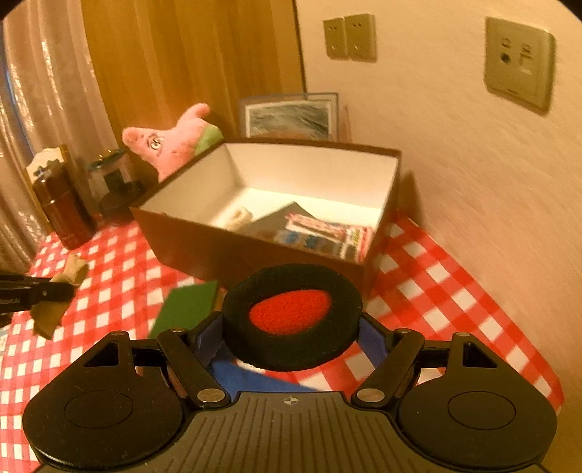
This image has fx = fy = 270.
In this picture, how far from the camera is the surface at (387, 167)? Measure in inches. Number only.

15.2

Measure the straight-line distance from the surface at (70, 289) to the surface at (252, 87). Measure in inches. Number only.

23.6

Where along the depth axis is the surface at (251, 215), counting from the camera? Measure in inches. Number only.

18.9

